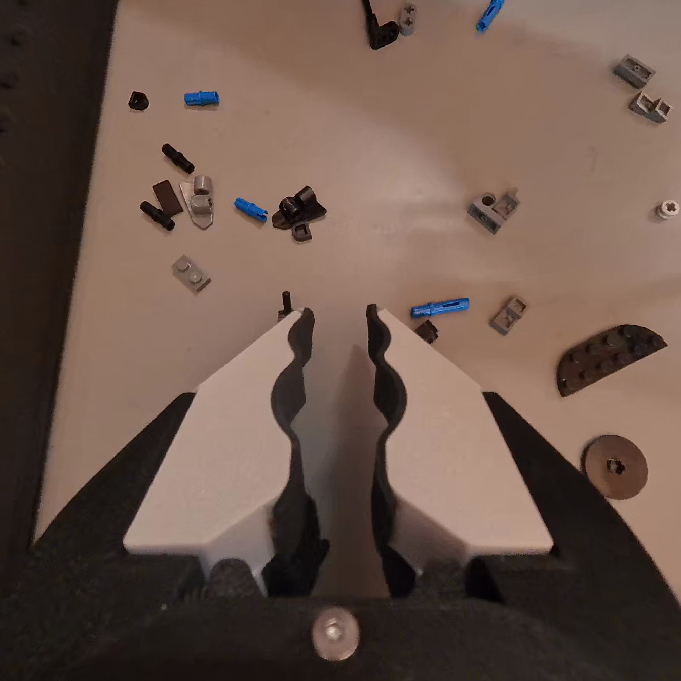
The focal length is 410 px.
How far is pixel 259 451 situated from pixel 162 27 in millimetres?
231

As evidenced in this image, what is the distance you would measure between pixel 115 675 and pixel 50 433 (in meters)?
0.15

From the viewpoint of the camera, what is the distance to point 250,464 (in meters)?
0.07

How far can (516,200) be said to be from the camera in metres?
0.18

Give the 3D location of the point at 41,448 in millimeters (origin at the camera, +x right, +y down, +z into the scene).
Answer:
(-117, 43, 158)

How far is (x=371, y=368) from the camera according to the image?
0.552 feet

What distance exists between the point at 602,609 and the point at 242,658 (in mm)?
48

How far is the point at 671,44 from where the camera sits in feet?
0.67

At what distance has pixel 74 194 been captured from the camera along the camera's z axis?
179mm

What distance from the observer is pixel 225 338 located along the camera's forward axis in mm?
171

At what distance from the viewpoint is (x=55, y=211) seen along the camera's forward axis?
0.17 m

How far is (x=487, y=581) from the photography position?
6.0 cm

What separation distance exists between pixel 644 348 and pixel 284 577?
6.56 inches

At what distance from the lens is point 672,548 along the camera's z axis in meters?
0.15

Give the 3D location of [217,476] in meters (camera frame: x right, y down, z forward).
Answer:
(-0.022, 0.025, 0.073)

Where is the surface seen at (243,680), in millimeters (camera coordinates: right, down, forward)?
(-11, 38, 44)

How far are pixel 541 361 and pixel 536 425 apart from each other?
2.6 centimetres

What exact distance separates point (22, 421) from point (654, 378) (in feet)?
0.81
